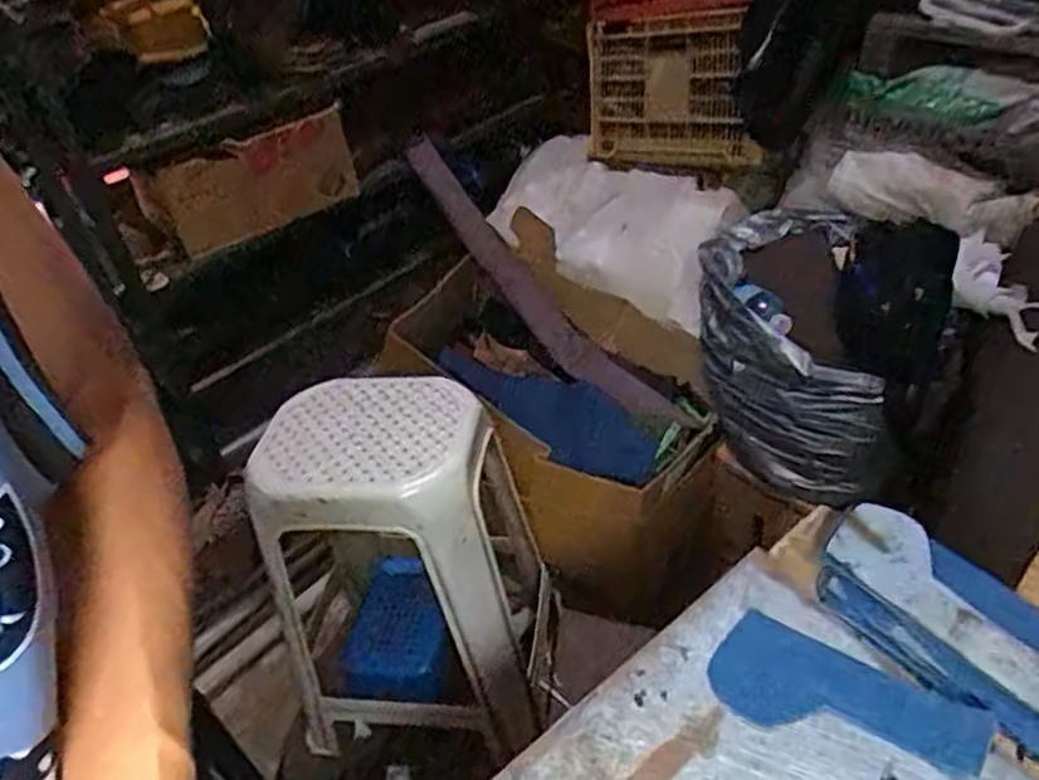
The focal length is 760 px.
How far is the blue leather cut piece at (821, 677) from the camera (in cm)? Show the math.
Endpoints: (713, 652), (980, 770)
True size ≈ 16.2 cm
Apparent size = √((980 - 713)² + (770 - 652)²) = 292 px
Distance from the camera = focal length · true size / apparent size = 760 · 16.2 / 292 = 42.2 cm
